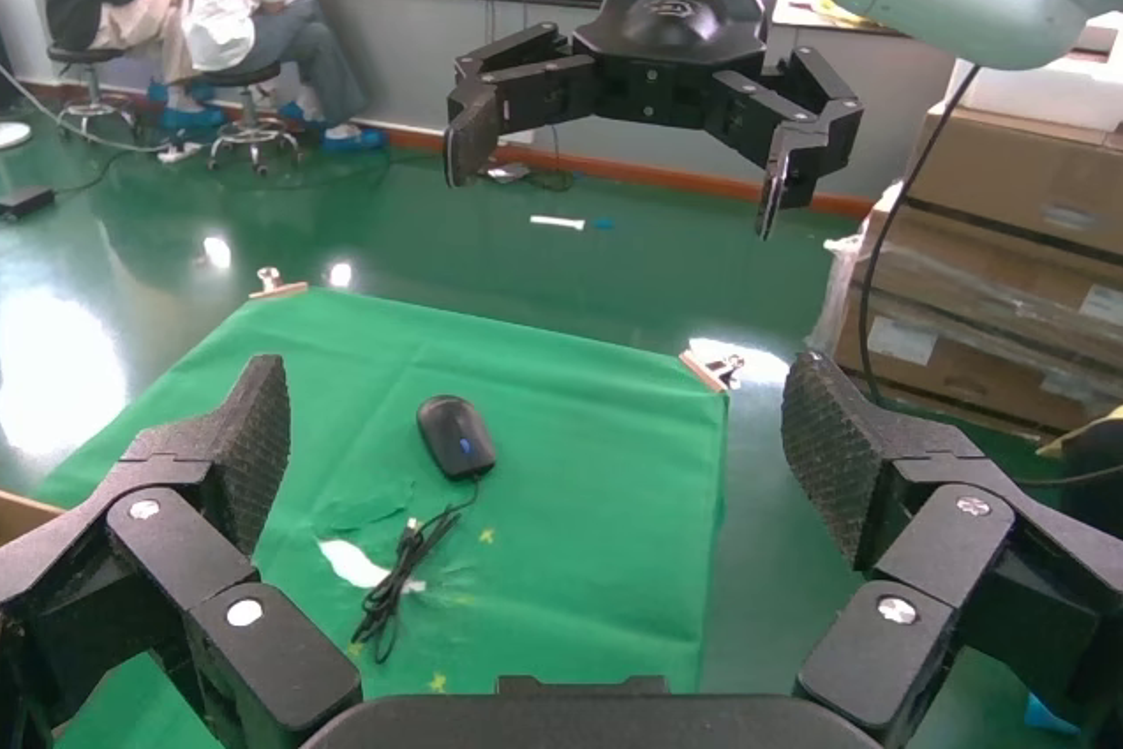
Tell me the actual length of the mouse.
87 millimetres
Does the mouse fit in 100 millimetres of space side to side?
yep
